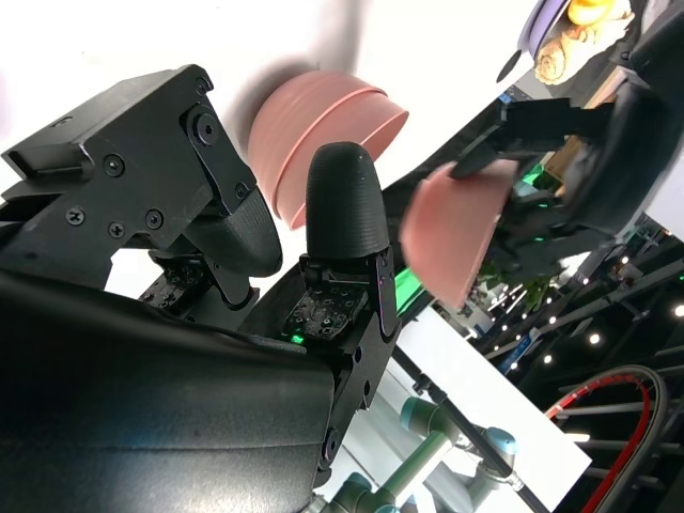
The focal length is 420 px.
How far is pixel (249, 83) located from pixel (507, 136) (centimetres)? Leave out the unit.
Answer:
17.8
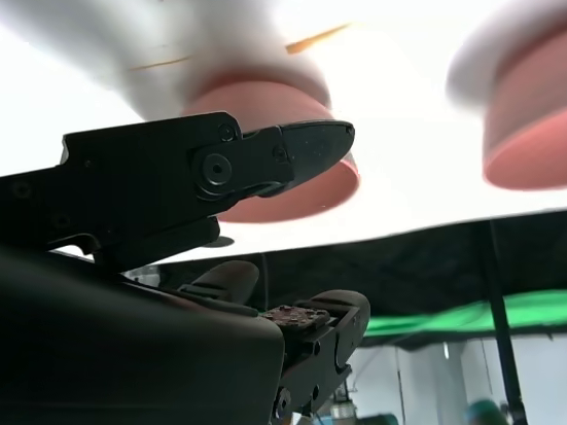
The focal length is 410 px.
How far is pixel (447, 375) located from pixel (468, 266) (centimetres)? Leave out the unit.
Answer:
118.6
